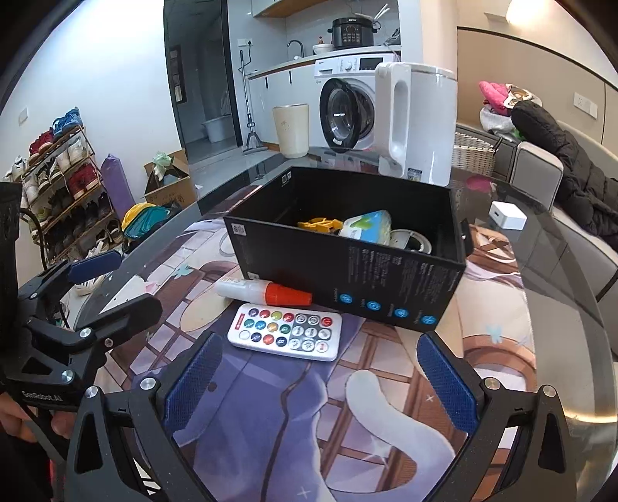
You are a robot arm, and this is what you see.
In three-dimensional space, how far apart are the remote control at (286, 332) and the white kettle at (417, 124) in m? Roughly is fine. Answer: 0.36 meters
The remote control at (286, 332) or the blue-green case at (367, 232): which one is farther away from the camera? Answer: the blue-green case
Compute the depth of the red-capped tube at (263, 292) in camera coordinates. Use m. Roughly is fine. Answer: 0.19 meters
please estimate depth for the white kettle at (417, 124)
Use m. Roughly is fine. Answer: 0.31 meters
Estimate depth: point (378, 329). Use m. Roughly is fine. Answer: 0.18 meters
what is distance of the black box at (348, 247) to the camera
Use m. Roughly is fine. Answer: 0.14 meters
